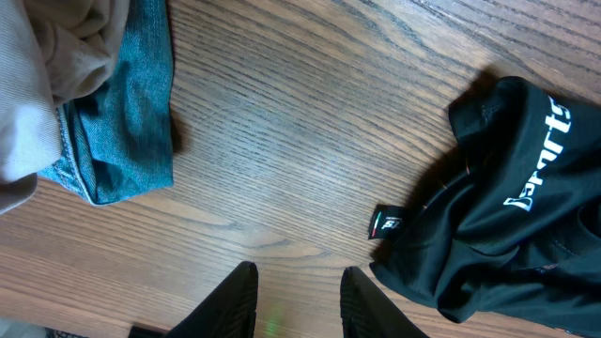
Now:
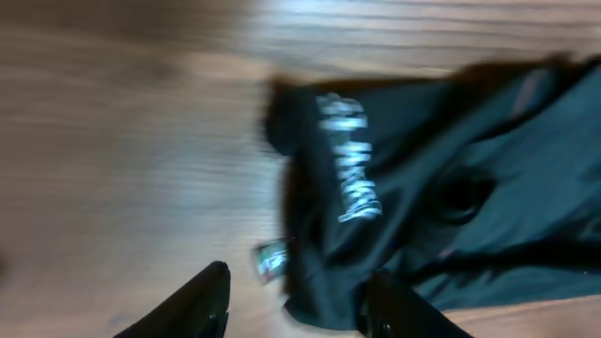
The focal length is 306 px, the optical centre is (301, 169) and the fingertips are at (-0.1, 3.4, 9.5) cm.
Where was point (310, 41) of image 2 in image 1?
[534, 47]
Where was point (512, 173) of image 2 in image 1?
out of view
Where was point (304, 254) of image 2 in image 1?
[432, 225]
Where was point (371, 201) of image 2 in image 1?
[526, 198]
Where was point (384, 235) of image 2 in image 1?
[524, 229]
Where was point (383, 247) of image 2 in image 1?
[515, 240]
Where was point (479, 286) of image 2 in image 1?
[567, 306]
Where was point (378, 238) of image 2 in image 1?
[516, 231]
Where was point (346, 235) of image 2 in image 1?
[494, 217]
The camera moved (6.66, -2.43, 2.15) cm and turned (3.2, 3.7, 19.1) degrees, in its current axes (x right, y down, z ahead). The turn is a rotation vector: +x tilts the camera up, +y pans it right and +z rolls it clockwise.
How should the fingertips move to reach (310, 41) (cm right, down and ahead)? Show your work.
Same point in image 1: (534, 47)
Lens distortion: small
With the camera's turn undone = (534, 47) rotated by (-3.2, -3.7, -19.1) degrees = (454, 9)
Parallax in x = 454 − 310 = 144 px
Pixels from centre = 454 − 301 = 153 px
Depth = (focal length × move right − pixels from centre × move ahead) / parallax = (306 × 6.66 − 153 × 2.15) / 144 = (2037.96 − 328.95) / 144 = 1709.01 / 144 = 11.9 cm
Right of the camera = (x − centre x) × depth / focal length = (310 − 301) × 11.9 / 306 = 0.4 cm
Down from the camera = (y − centre y) × depth / focal length = (41 − 169) × 11.9 / 306 = -5.0 cm
From the fingertips = (right, down, depth) − fingertips = (0.4, -5.0, 11.9) − (-0.1, 3.4, 9.5) = (0.5, -8.4, 2.4) cm
Is that point where the fingertips would close? no
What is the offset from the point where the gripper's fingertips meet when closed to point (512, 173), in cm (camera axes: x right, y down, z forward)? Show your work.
Same point in image 1: out of view, so can't triangulate
Depth by eye ≈ 14.6 cm
Right of the camera = (x − centre x) × depth / focal length = (512 − 301) × 14.6 / 306 = 10.1 cm
Down from the camera = (y − centre y) × depth / focal length = (173 − 169) × 14.6 / 306 = 0.2 cm
From the fingertips = (right, down, depth) − fingertips = (10.1, 0.2, 14.6) − (-0.1, 3.4, 9.5) = (10.2, -3.2, 5.1) cm
Is that point where the fingertips would close? no
